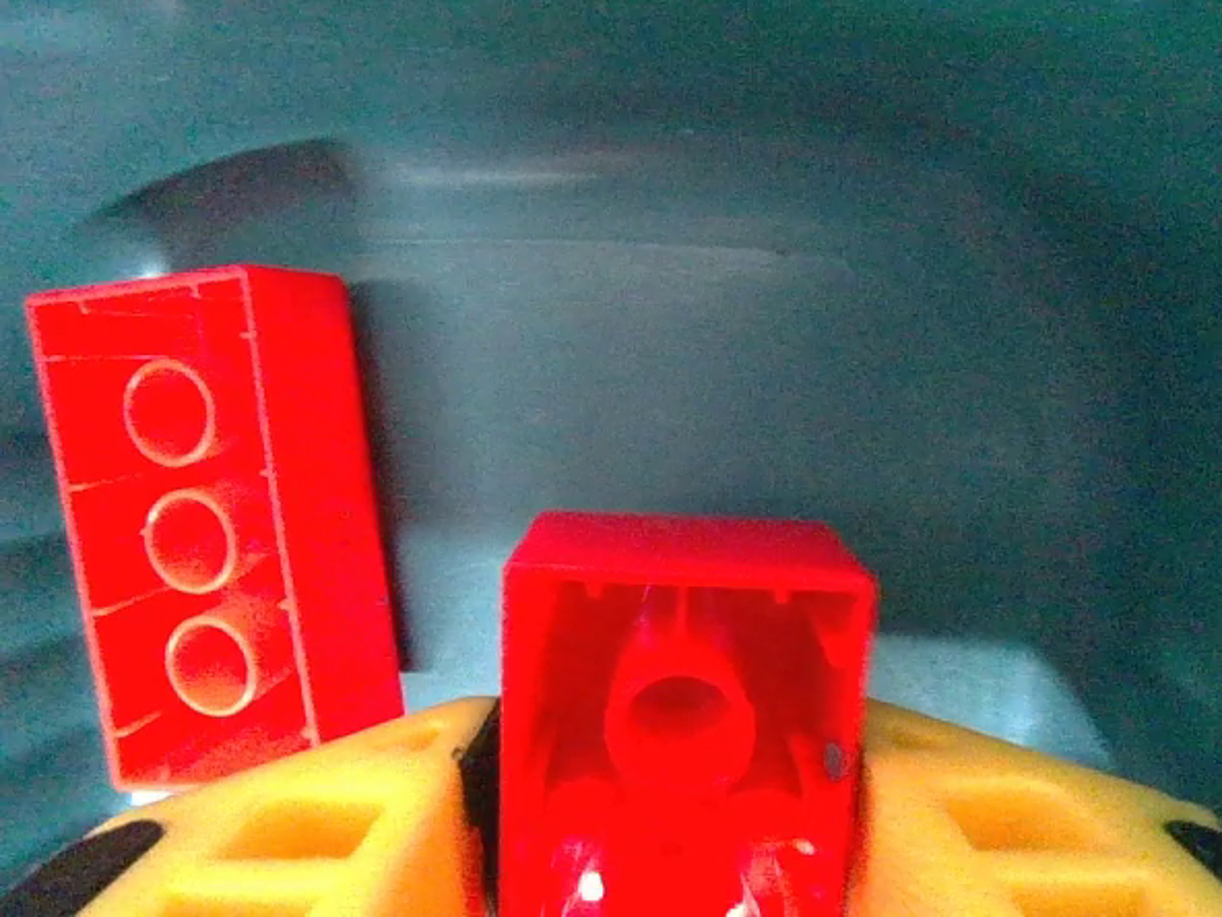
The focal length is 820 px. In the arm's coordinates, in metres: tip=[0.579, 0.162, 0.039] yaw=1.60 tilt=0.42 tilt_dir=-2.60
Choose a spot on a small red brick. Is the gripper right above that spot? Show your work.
Small red brick: pixel (680, 649)
Spot straight below the gripper: (666, 737)
Offset right in the image ~ 0.004 m
Offset up in the image ~ 0.015 m
Image right, in the arm's axes = (cos(yaw), sin(yaw)) = (cos(1.60), sin(1.60)) = (-0.029, 1.000)
Image up, in the arm's axes = (-sin(yaw), cos(yaw)) = (-1.000, -0.029)
Move = offset right * image right + offset up * image up = 0.004 * (-0.029, 1.000) + 0.015 * (-1.000, -0.029) = (-0.015, 0.004) m
Target = tip + move = (0.579, 0.162) + (-0.015, 0.004) = (0.564, 0.166) m
Length of the move = sqrt((-0.015)**2 + 0.004**2) = 0.016 m
Lined up (within 0.02 m)? 0.016 < 0.02, so yes
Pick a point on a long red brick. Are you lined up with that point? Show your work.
Long red brick: pixel (209, 527)
Spot straight below the gripper: (666, 737)
Offset right in the image ~ -0.059 m
Offset up in the image ~ 0.022 m
Image right, in the arm's axes = (cos(yaw), sin(yaw)) = (cos(1.60), sin(1.60)) = (-0.029, 1.000)
Image up, in the arm's axes = (-sin(yaw), cos(yaw)) = (-1.000, -0.029)
Move = offset right * image right + offset up * image up = -0.059 * (-0.029, 1.000) + 0.022 * (-1.000, -0.029) = (-0.020, -0.060) m
Target = tip + move = (0.579, 0.162) + (-0.020, -0.060) = (0.559, 0.102) m
Length of the move = sqrt((-0.020)**2 + (-0.060)**2) = 0.063 m
Lined up (within 0.02 m)? 0.063 >= 0.02, so no
